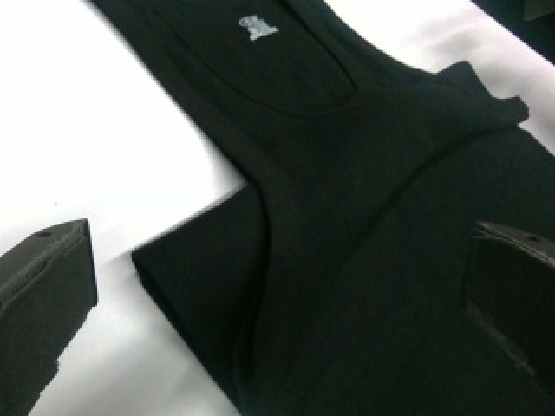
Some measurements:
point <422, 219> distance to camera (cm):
24.7
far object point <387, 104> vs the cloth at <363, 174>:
point <387, 104>
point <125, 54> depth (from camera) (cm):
22.1
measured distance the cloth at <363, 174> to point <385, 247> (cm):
5.1
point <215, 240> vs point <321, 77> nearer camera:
point <215, 240>
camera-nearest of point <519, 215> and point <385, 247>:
point <385, 247>
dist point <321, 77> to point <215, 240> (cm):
17.3
